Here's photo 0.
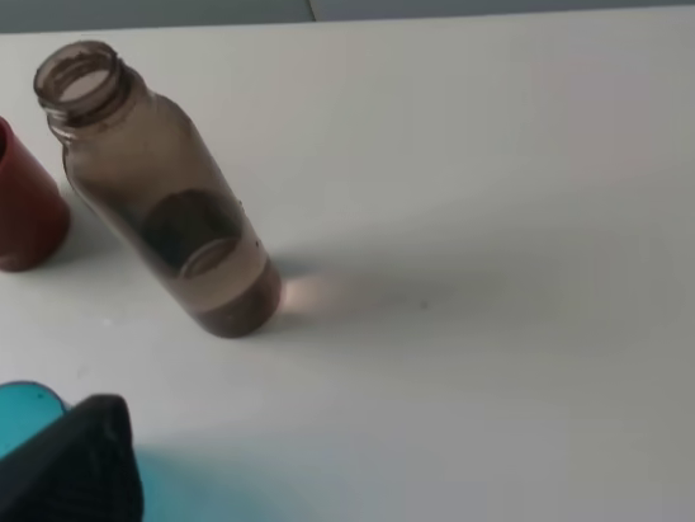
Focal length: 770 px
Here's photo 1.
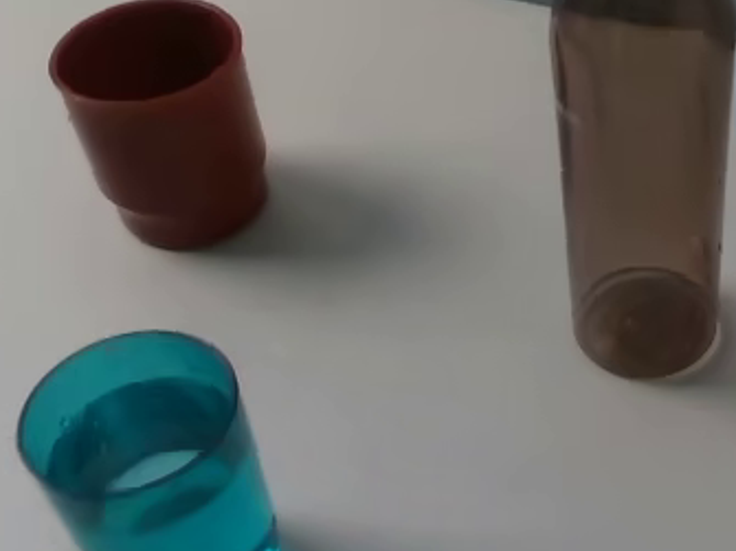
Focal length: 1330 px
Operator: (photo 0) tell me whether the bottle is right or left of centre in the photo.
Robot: left
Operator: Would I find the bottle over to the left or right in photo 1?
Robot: right
